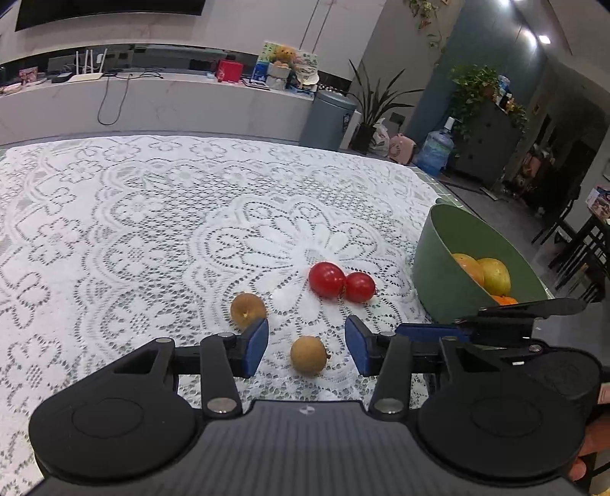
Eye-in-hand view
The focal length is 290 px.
To get the green plastic bowl at (438, 267) out of the picture by the longest sideways route, do I slide it right or left?
left
To move the green plastic bowl at (438, 267) closer to the middle of the picture, which way would it have to go, left or right?
left
